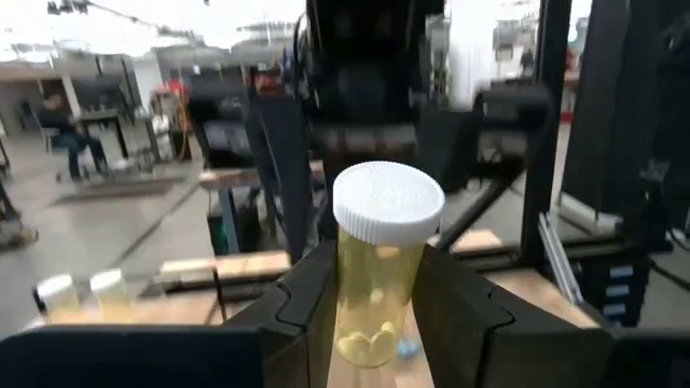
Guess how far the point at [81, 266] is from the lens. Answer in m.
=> 2.554 m
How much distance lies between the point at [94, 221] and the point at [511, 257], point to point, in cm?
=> 393.0 cm
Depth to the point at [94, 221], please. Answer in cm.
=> 341.1 cm
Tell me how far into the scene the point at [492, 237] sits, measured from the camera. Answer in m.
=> 0.781 m
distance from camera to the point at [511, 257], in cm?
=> 66.6 cm
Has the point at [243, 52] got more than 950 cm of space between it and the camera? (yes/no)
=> no
